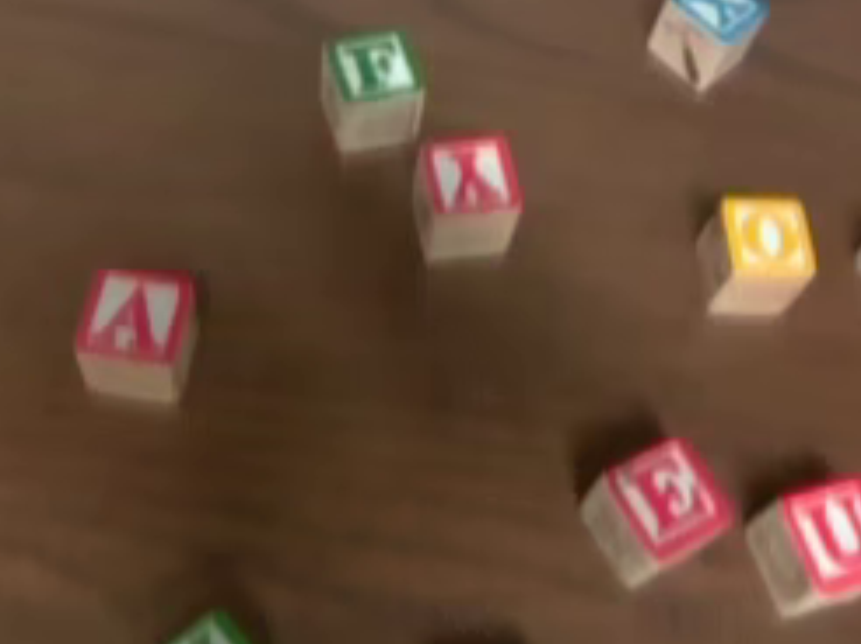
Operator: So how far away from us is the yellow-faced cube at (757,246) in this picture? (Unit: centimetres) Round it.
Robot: 38 cm
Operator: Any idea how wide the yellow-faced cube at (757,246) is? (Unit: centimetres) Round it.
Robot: 4 cm
